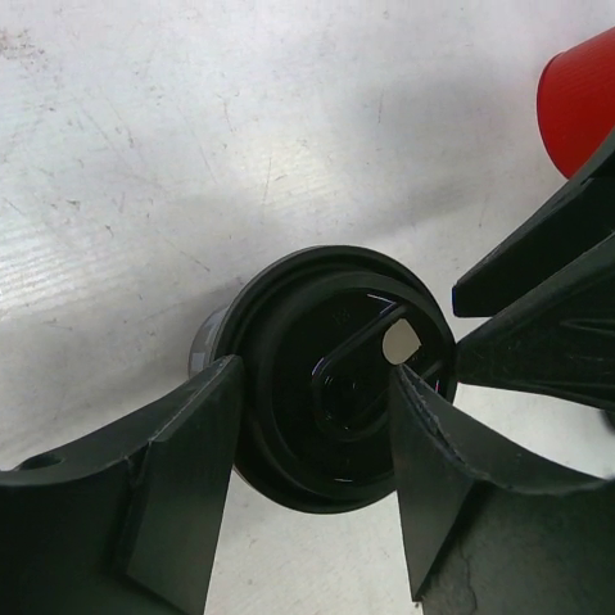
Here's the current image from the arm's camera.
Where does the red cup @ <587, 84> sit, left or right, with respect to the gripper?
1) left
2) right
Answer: 2)
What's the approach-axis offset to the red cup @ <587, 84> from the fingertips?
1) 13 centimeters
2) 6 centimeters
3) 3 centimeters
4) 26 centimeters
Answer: 4)
